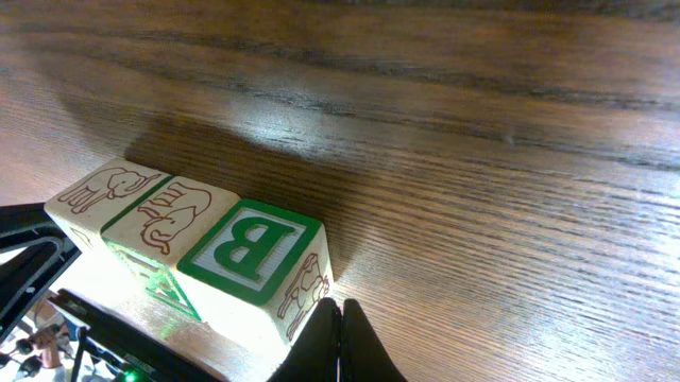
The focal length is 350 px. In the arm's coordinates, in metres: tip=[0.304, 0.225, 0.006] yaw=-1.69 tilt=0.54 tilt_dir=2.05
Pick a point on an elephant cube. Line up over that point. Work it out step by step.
Elephant cube: pixel (159, 229)
Where the gripper would land: (359, 273)
Error right in the picture ≈ -0.053 m
Error up in the picture ≈ 0.016 m
Picture right, in the arm's axes = (cos(yaw), sin(yaw)) = (cos(-1.69), sin(-1.69)) = (-0.119, -0.993)
Picture up, in the arm's axes = (-sin(yaw), cos(yaw)) = (0.993, -0.119)
Move = error right · picture right + error up · picture up = -0.053 · (-0.119, -0.993) + 0.016 · (0.993, -0.119) = (0.022, 0.051) m
New position = tip + move = (0.304, 0.225) + (0.022, 0.051) = (0.326, 0.276) m
Length of the move = √(0.022² + 0.051²) = 0.056 m
Lined up before the move (within 0.02 m)? 0.056 ≥ 0.02, so no
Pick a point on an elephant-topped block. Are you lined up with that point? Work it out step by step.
Elephant-topped block: pixel (92, 203)
Where the gripper would land: (359, 273)
Error right in the picture ≈ -0.084 m
Error up in the picture ≈ 0.013 m
Picture right, in the arm's axes = (cos(yaw), sin(yaw)) = (cos(-1.69), sin(-1.69)) = (-0.119, -0.993)
Picture up, in the arm's axes = (-sin(yaw), cos(yaw)) = (0.993, -0.119)
Move = error right · picture right + error up · picture up = -0.084 · (-0.119, -0.993) + 0.013 · (0.993, -0.119) = (0.023, 0.082) m
New position = tip + move = (0.304, 0.225) + (0.023, 0.082) = (0.327, 0.307) m
Length of the move = √(0.023² + 0.082²) = 0.085 m
Lined up (within 0.02 m)? 0.085 ≥ 0.02, so no
